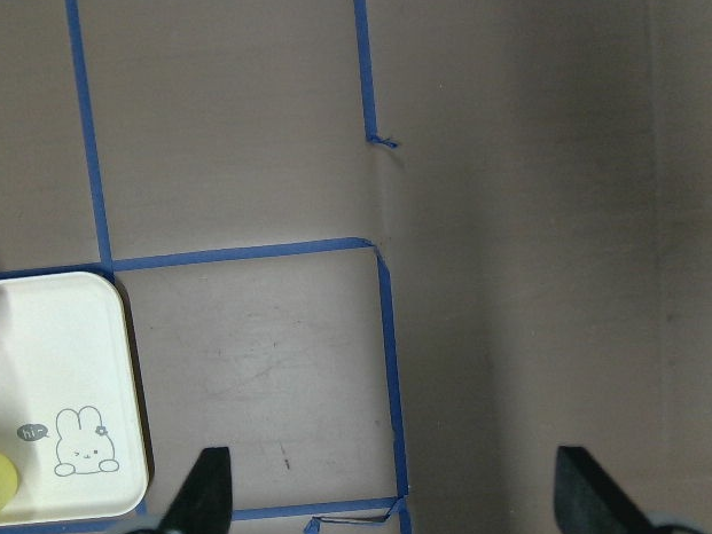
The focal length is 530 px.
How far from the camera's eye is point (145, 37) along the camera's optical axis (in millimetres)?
442

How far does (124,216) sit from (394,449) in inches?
12.42

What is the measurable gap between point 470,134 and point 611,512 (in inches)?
14.73

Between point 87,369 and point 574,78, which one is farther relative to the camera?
point 87,369

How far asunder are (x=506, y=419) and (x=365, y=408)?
12.7cm

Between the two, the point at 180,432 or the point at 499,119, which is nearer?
the point at 499,119

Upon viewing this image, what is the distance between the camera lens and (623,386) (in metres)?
0.472

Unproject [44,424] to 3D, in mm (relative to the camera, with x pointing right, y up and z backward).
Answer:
(-282, -142, -480)

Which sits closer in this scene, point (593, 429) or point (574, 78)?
point (574, 78)

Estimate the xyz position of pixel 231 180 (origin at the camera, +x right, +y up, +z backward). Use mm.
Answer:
(-107, 74, -454)

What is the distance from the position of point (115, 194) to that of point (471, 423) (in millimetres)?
372

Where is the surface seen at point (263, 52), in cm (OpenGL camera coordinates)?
(-7.8, 18.0, -44.2)

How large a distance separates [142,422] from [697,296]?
506 millimetres

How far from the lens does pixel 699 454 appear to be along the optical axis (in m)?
0.479

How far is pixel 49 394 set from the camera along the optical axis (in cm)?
47.6

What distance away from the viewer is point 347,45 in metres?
0.441

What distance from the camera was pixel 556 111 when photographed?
17.53 inches

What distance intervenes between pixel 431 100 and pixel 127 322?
1.071 ft

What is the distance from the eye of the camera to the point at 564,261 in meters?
0.460

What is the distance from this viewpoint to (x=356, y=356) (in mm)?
470

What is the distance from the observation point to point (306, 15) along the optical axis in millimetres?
438
